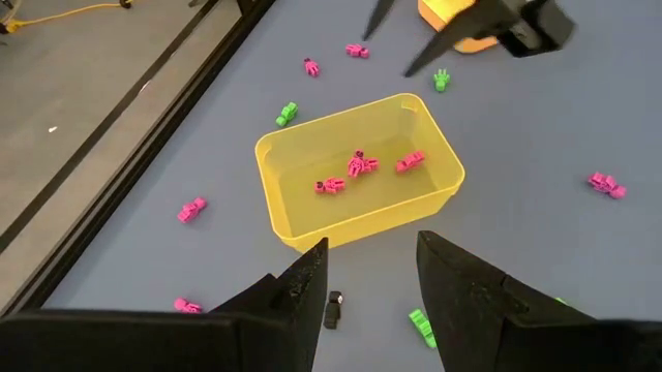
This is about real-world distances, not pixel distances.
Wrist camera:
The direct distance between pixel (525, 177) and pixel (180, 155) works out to 43 cm.
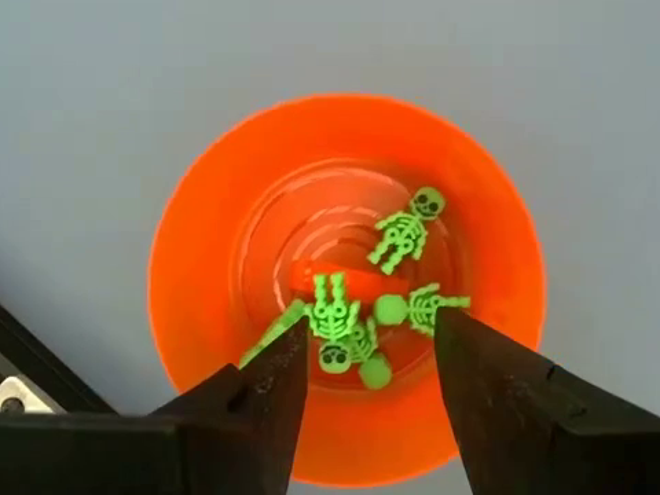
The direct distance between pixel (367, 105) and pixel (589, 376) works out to 14 cm.
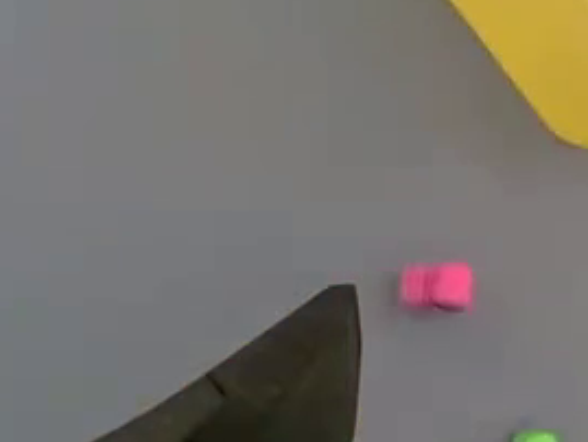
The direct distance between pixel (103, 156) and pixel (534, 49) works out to 13 cm.
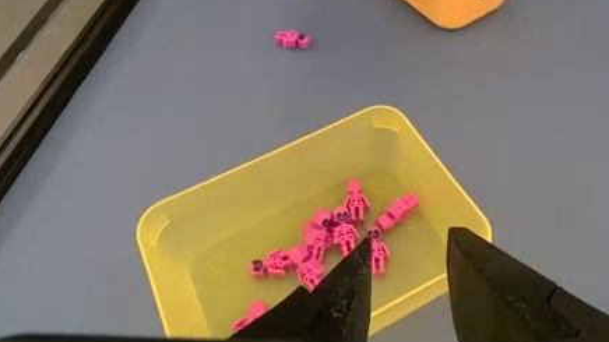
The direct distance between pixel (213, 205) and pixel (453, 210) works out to 16 cm.
